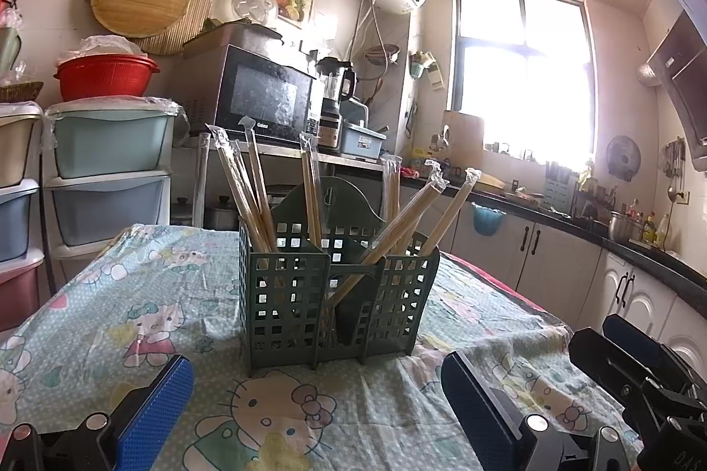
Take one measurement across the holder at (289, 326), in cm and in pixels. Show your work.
Real size ≈ 17.5 cm
Edge pixels: (330, 176), (345, 358)
Size in the image = √((345 − 330)² + (358 − 176)²) = 183 px
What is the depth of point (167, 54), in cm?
76.9
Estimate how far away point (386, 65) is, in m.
1.542
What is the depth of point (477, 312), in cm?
41.8
